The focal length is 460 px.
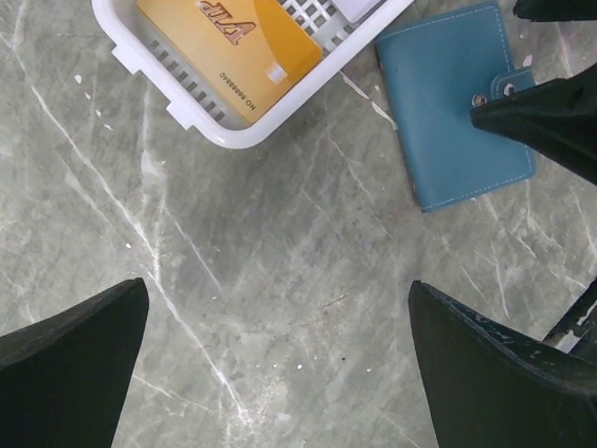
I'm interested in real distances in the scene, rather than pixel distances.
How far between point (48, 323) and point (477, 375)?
9.5 cm

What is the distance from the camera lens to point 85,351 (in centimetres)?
10.5

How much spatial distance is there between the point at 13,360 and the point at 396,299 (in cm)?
23.6

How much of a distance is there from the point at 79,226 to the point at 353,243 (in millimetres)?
159

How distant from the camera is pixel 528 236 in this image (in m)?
0.294

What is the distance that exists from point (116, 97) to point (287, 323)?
0.163 m

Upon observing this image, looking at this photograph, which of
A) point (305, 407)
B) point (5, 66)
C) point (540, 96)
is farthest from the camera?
point (305, 407)

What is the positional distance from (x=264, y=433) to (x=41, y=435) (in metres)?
0.218

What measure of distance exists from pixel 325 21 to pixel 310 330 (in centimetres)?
18.3

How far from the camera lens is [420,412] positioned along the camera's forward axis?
11.66 inches

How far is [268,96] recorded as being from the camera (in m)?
0.244

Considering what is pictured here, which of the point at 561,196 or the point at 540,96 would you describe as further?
the point at 561,196

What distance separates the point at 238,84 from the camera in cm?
24.3

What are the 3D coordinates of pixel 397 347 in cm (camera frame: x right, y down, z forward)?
(6.3, 7.9, 29.0)

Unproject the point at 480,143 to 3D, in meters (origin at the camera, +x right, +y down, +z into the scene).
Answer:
(0.105, -0.047, 0.267)

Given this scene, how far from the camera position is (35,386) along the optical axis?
3.33 inches

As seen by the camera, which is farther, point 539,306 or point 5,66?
point 539,306

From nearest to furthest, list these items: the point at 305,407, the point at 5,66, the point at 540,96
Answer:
1. the point at 540,96
2. the point at 5,66
3. the point at 305,407

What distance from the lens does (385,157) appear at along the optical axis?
10.89 inches

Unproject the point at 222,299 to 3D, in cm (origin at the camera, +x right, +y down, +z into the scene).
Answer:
(-4.5, 4.5, 27.2)

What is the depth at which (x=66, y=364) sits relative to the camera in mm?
96

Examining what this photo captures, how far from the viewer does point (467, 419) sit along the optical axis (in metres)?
0.099

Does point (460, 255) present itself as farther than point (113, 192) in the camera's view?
Yes
